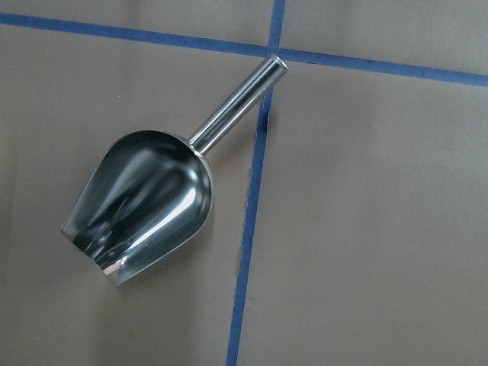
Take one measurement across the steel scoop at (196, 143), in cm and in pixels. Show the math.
Real span ≈ 23.7 cm
Edge pixels: (89, 257), (279, 58)
Apparent span = √((279 − 89)² + (257 − 58)²) = 275 px
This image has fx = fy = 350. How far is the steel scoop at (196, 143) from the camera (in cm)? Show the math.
Depth = focal length × real span / apparent span = 350 × 23.7 / 275 = 30.2 cm
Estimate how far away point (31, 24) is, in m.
0.318
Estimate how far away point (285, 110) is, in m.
0.321
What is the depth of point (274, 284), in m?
0.329
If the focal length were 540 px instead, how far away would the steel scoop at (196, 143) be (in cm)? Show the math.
Depth = focal length × real span / apparent span = 540 × 23.7 / 275 = 46.5 cm
